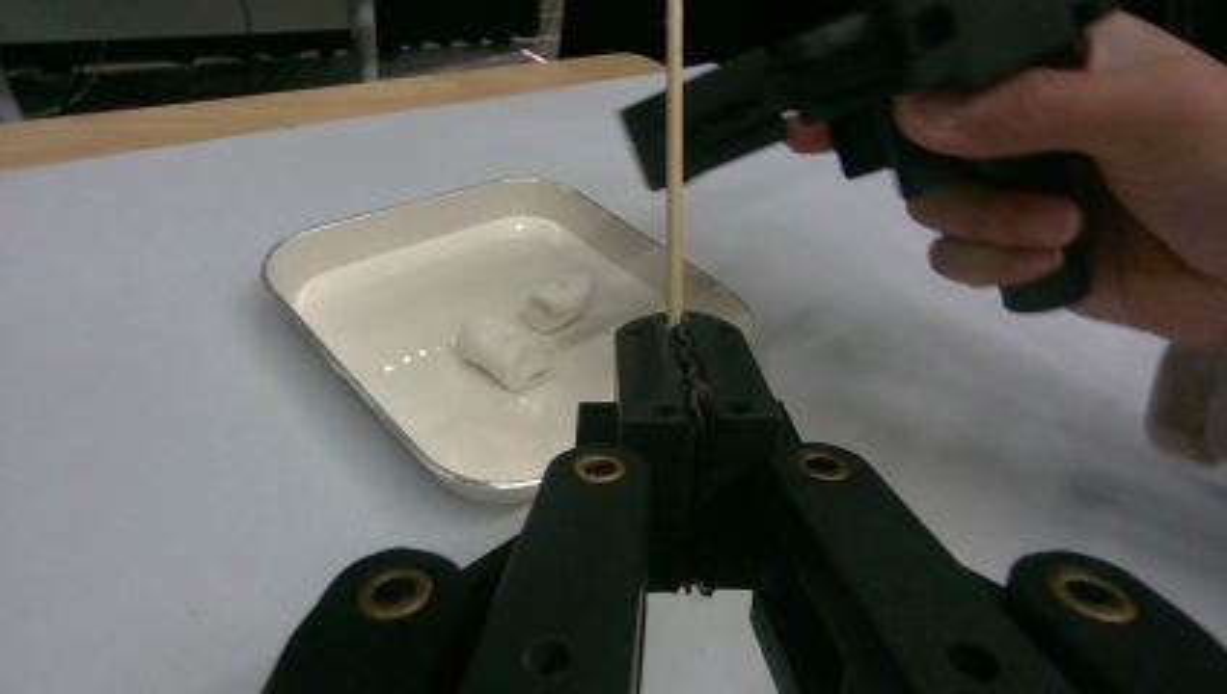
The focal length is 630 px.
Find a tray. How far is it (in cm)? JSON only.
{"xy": [386, 276], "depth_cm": 26.0}
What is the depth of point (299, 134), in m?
0.342
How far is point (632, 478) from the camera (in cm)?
7.2
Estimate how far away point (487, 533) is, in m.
0.183
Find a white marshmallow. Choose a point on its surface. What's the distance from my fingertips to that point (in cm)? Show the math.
Where the fingertips would meet: pixel (670, 383), depth ≈ 11.2 cm
White marshmallow: pixel (496, 345), depth ≈ 22.4 cm
Forward = object depth - fingertip depth = 22.4 - 11.2 = 11.2 cm
Right of the fingertips ≈ -5.1 cm
Down from the fingertips ≈ -0.7 cm
Total distance = √(forward² + right² + down²) = √(11.2² + (-5.1)² + (-0.7)²) = 12.3 cm
